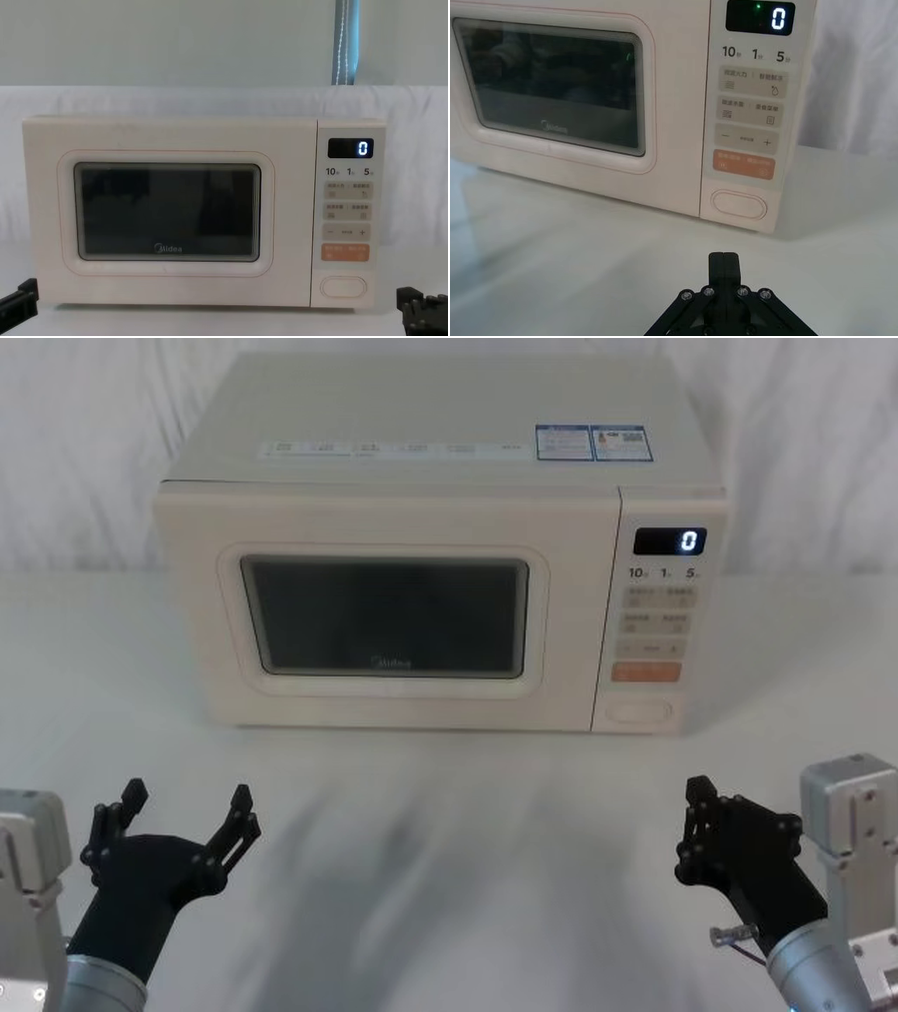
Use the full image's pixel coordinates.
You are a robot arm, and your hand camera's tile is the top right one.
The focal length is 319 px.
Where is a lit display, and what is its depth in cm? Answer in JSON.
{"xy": [760, 16], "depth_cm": 24.6}
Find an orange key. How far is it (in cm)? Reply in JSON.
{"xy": [745, 163], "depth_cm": 30.3}
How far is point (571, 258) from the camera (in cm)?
30.2
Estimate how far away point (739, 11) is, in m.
0.248
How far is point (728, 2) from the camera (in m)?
0.248
